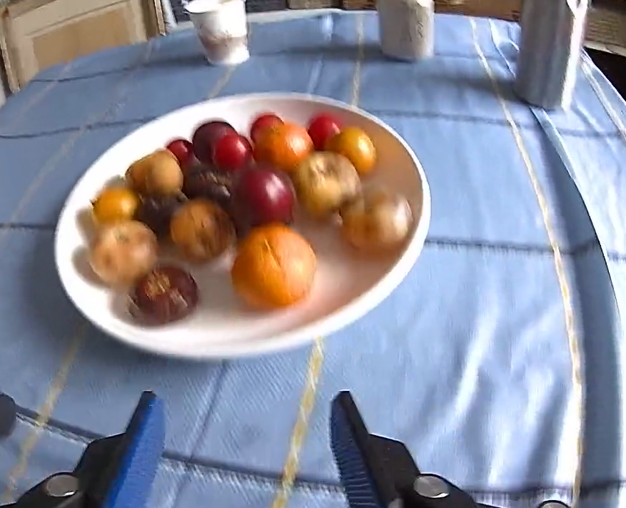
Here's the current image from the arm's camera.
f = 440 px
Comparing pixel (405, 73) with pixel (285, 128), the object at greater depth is pixel (405, 73).
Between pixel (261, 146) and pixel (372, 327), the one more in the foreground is pixel (372, 327).
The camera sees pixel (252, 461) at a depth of 20.2 cm.
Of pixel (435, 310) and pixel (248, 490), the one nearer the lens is pixel (248, 490).
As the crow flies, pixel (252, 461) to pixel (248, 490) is 1.6 cm.
